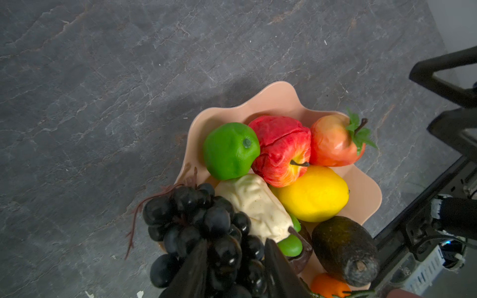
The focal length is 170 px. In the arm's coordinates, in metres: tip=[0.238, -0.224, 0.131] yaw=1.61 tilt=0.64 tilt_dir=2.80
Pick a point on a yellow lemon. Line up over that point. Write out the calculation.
Yellow lemon: pixel (315, 198)
Spot straight below the gripper: (235, 248)
Gap right in the image ≈ 0.103 m
Gap up in the image ≈ 0.014 m
Image right, in the arm's axes = (cos(yaw), sin(yaw)) = (cos(1.61), sin(1.61)) = (-0.039, 0.999)
Image up, in the arm's axes = (-sin(yaw), cos(yaw)) = (-0.999, -0.039)
Move = gap right × image right + gap up × image up = 0.103 × (-0.039, 0.999) + 0.014 × (-0.999, -0.039) = (-0.018, 0.102) m
New position = tip + move = (0.238, -0.224) + (-0.018, 0.102) = (0.220, -0.122) m
Length of the move = √((-0.018)² + 0.102²) = 0.104 m
Lined up already (within 0.02 m)? 0.104 ≥ 0.02, so no
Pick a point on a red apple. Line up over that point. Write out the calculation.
Red apple: pixel (280, 164)
Spot straight below the gripper: (235, 248)
Gap right in the image ≈ 0.055 m
Gap up in the image ≈ 0.047 m
Image right, in the arm's axes = (cos(yaw), sin(yaw)) = (cos(1.61), sin(1.61)) = (-0.039, 0.999)
Image up, in the arm's axes = (-sin(yaw), cos(yaw)) = (-0.999, -0.039)
Move = gap right × image right + gap up × image up = 0.055 × (-0.039, 0.999) + 0.047 × (-0.999, -0.039) = (-0.049, 0.053) m
New position = tip + move = (0.238, -0.224) + (-0.049, 0.053) = (0.189, -0.171) m
Length of the move = √((-0.049)² + 0.053²) = 0.072 m
Lined up already (within 0.02 m)? 0.072 ≥ 0.02, so no
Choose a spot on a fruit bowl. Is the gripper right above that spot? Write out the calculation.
Fruit bowl: pixel (275, 100)
Spot straight below the gripper: (235, 248)
Gap right in the image ≈ 0.062 m
Gap up in the image ≈ 0.112 m
Image right, in the arm's axes = (cos(yaw), sin(yaw)) = (cos(1.61), sin(1.61)) = (-0.039, 0.999)
Image up, in the arm's axes = (-sin(yaw), cos(yaw)) = (-0.999, -0.039)
Move = gap right × image right + gap up × image up = 0.062 × (-0.039, 0.999) + 0.112 × (-0.999, -0.039) = (-0.114, 0.058) m
New position = tip + move = (0.238, -0.224) + (-0.114, 0.058) = (0.124, -0.166) m
Length of the move = √((-0.114)² + 0.058²) = 0.128 m
Lined up (within 0.02 m)? 0.128 ≥ 0.02, so no
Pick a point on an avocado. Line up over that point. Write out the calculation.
Avocado: pixel (345, 249)
Spot straight below the gripper: (235, 248)
Gap right in the image ≈ 0.123 m
Gap up in the image ≈ -0.031 m
Image right, in the arm's axes = (cos(yaw), sin(yaw)) = (cos(1.61), sin(1.61)) = (-0.039, 0.999)
Image up, in the arm's axes = (-sin(yaw), cos(yaw)) = (-0.999, -0.039)
Move = gap right × image right + gap up × image up = 0.123 × (-0.039, 0.999) + (-0.031) × (-0.999, -0.039) = (0.026, 0.124) m
New position = tip + move = (0.238, -0.224) + (0.026, 0.124) = (0.264, -0.100) m
Length of the move = √(0.026² + 0.124²) = 0.127 m
Lined up already (within 0.02 m)? 0.127 ≥ 0.02, so no
